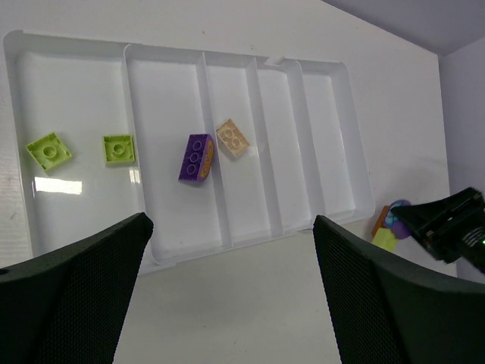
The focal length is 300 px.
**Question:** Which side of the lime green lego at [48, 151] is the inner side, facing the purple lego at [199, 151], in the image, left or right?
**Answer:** right

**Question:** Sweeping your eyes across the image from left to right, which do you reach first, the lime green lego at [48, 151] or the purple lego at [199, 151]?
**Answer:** the lime green lego

